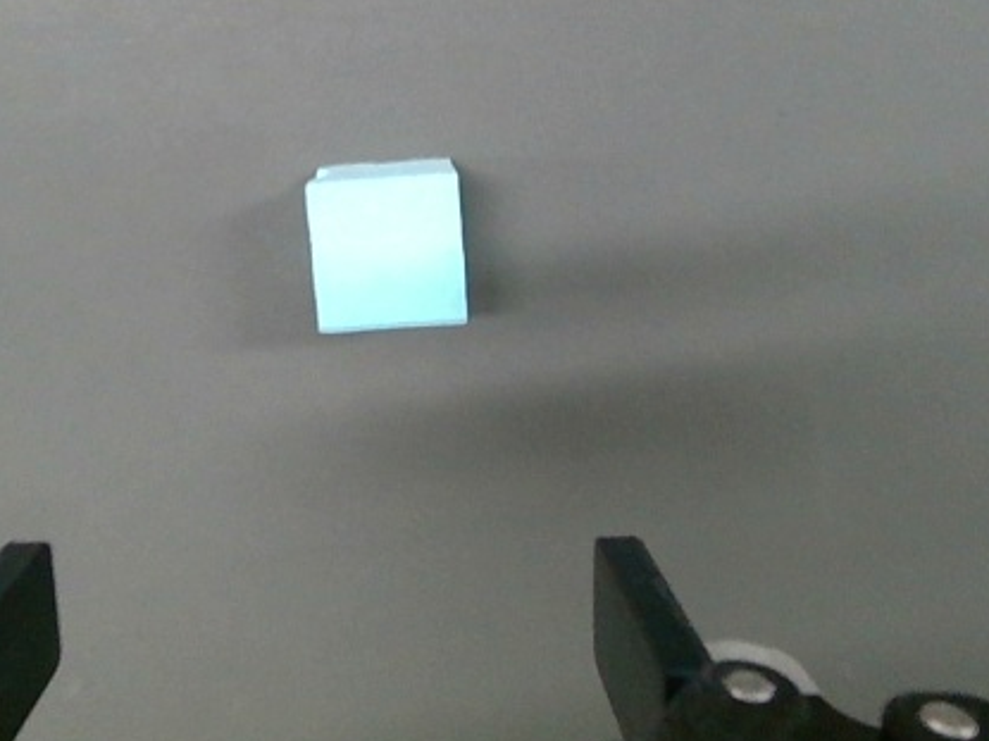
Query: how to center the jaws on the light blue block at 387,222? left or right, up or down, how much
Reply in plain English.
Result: 1.0 cm to the right and 5.6 cm up to line up with the light blue block at 387,222.
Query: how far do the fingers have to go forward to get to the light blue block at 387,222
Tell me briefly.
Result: 19.9 cm more.
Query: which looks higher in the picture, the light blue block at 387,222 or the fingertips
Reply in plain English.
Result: The light blue block at 387,222 is higher in the picture.
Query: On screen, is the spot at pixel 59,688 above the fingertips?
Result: No.
